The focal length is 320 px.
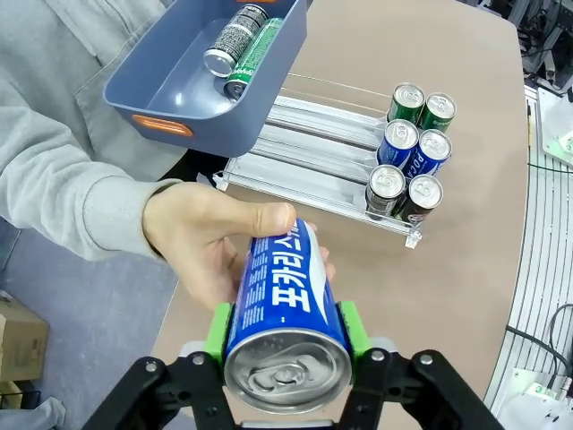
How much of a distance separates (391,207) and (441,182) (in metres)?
0.160

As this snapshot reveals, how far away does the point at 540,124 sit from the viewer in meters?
0.702

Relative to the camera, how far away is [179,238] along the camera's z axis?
0.210 meters

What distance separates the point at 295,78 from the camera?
0.662m

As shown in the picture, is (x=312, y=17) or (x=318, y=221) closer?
(x=318, y=221)

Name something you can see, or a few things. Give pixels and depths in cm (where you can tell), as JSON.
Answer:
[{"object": "blue beverage can", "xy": [285, 305]}, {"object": "black can", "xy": [235, 38], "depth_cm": 37.3}, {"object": "dispenser", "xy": [304, 148], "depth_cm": 60.3}, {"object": "blue plastic bin", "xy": [180, 85], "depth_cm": 41.5}, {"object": "green can", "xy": [257, 55]}]

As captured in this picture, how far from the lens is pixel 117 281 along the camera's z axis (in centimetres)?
149.9

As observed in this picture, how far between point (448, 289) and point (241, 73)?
47.0cm

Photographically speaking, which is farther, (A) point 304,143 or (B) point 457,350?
(A) point 304,143

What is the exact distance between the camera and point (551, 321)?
0.561 meters

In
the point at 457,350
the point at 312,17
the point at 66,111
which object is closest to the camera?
the point at 66,111

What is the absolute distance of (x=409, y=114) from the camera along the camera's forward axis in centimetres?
46.8

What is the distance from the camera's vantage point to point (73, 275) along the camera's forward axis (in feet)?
5.048

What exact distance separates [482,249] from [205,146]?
0.496 meters

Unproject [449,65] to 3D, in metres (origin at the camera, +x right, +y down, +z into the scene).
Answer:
(0.382, -0.358, 0.635)

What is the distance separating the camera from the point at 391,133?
44.6 cm

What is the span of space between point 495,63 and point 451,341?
0.669 metres

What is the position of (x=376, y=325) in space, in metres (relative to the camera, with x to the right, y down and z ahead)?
(0.147, 0.179, 0.501)
